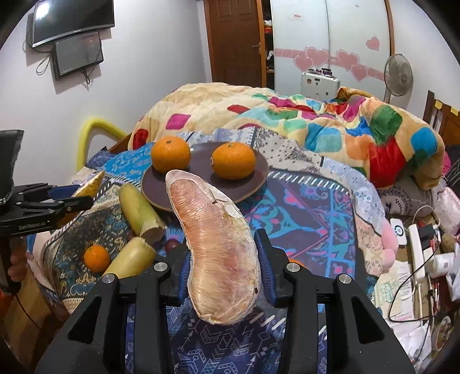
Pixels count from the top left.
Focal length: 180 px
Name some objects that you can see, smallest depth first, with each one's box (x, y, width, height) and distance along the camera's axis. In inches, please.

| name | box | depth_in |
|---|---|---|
| orange fruit | [83, 244, 27, 29] | 5.7 |
| dark red grape | [165, 239, 15, 14] | 6.6 |
| orange fruit | [211, 142, 45, 38] | 9.2 |
| brown round plate | [141, 142, 128, 69] | 9.9 |
| orange fruit | [151, 136, 40, 38] | 10.0 |
| colorful blanket | [129, 83, 315, 107] | 15.1 |
| yellow foam tube | [76, 118, 51, 54] | 40.3 |
| white case | [300, 70, 40, 32] | 48.3 |

